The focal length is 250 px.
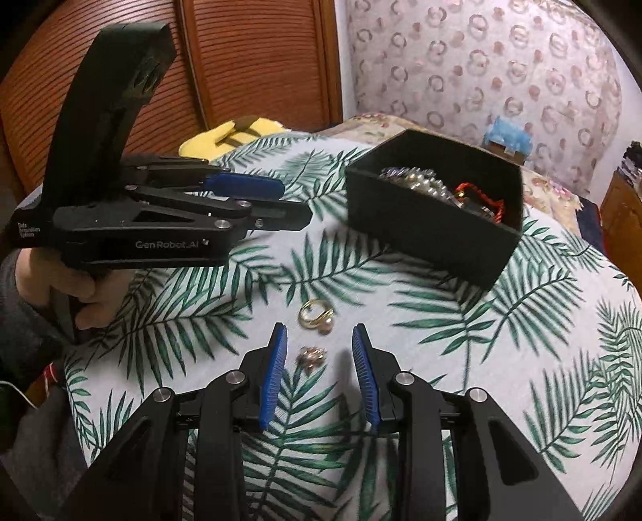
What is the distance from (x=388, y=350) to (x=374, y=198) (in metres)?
0.10

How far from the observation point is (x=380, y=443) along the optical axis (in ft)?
0.33

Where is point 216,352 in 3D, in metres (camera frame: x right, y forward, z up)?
(-0.067, 0.144, -0.053)

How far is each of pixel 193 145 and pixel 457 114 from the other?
1.89m

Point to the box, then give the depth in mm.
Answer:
[431, 236], 154 mm

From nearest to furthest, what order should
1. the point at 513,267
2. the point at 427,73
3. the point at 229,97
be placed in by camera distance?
the point at 513,267
the point at 229,97
the point at 427,73

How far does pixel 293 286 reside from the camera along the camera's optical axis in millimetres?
172

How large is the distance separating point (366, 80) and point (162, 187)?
228.5 centimetres

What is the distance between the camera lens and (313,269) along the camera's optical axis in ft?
0.59

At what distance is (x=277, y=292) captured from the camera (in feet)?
0.56

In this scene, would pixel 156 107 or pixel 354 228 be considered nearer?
pixel 354 228

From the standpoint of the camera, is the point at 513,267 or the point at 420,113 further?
the point at 420,113

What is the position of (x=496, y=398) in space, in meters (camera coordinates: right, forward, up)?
(0.103, 0.102, -0.074)

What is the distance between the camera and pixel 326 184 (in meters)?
0.26

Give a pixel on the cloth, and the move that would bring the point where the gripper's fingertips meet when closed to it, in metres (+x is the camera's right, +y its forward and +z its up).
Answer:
(522,340), offset (0.135, -0.010, -0.011)

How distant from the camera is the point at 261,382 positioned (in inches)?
2.94

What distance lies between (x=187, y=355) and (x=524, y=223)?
12.76 inches

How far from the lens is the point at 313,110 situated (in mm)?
1099

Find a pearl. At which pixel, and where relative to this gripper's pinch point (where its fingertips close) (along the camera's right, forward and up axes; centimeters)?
(316, 316), offset (-0.3, 2.6, 0.8)

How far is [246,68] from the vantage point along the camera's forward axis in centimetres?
70.2
